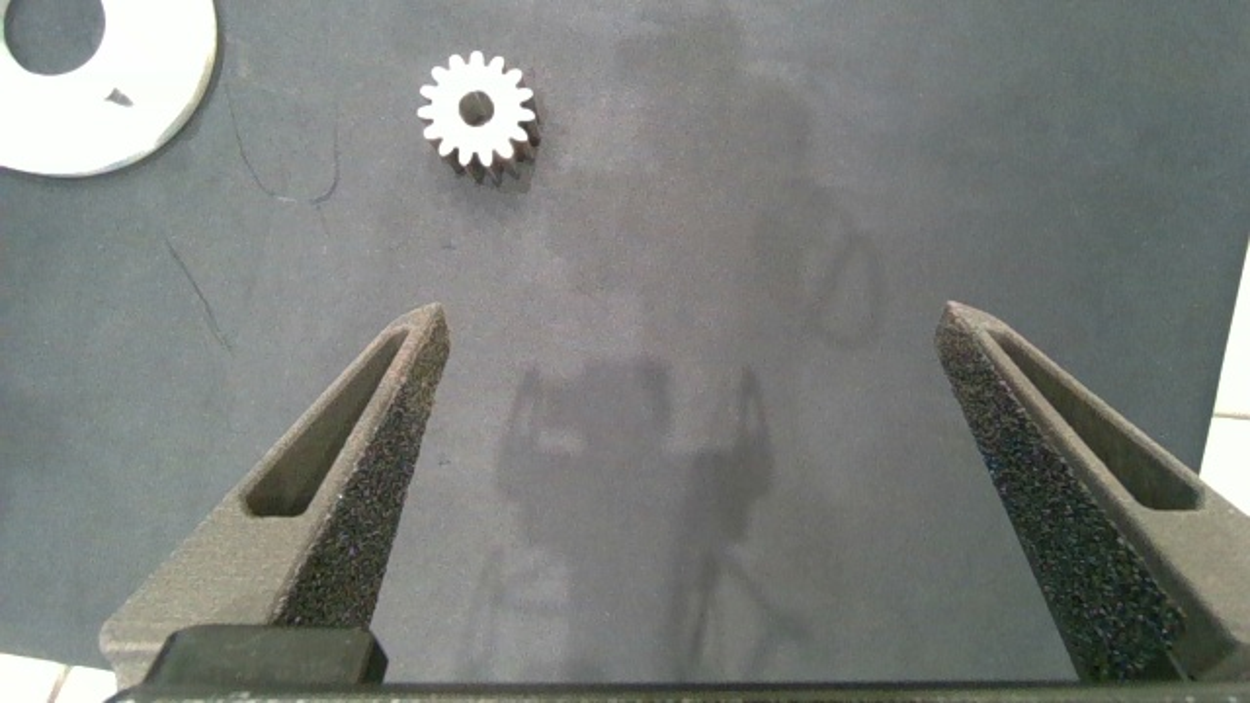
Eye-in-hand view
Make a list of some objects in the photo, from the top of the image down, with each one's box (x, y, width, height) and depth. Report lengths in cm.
- white ring: [0, 0, 217, 176]; 29.0 cm
- white gear: [416, 51, 121, 121]; 29.2 cm

